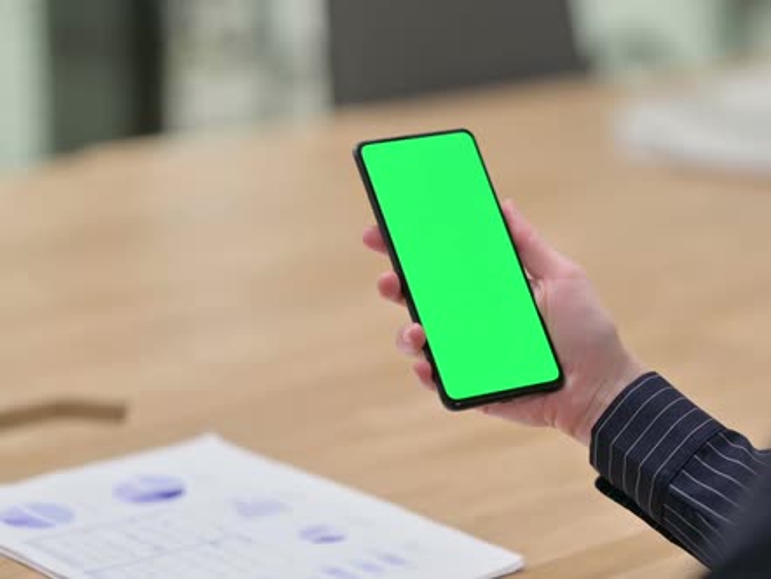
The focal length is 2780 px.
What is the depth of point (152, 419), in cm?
168.2
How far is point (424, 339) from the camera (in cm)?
145.7
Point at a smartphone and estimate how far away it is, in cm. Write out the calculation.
Pixel: (459, 269)
Endpoints: (403, 136), (511, 395)
Span in pixels = sqrt((511 - 403)^2 + (395 - 136)^2) = 281 px
Physical span ≈ 15.0 cm
Depth = focal length * physical span / span in pixels = 2780 * 15.0 / 281 = 148.4 cm
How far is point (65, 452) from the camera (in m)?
1.625
